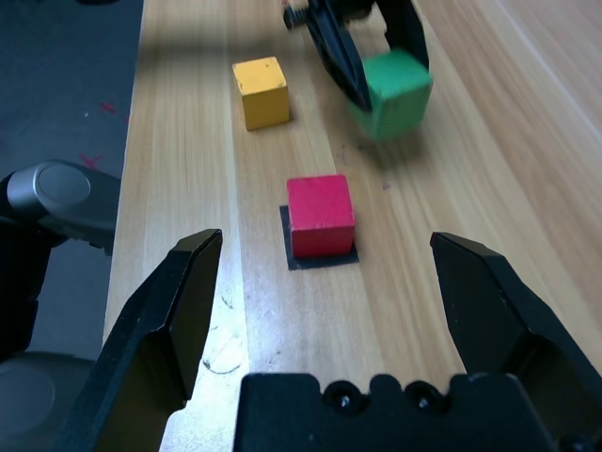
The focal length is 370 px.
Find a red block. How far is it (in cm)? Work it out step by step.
Position in the image: (321, 209)
Opposite edges: (318, 177), (325, 255)
Apparent size = √((325 − 318)² + (255 − 177)²) = 78 px
Real size ≈ 5.4 cm
Depth = focal length × real size / apparent size = 370 × 5.4 / 78 = 25.6 cm
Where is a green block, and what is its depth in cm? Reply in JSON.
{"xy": [400, 84], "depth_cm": 24.7}
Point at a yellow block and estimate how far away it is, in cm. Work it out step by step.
Position in the image: (260, 77)
Opposite edges: (256, 61), (270, 124)
Apparent size = √((270 − 256)² + (124 − 61)²) = 65 px
Real size ≈ 5.4 cm
Depth = focal length × real size / apparent size = 370 × 5.4 / 65 = 30.7 cm
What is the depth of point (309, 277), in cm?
25.4
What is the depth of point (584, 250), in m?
0.25
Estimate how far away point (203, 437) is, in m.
0.21
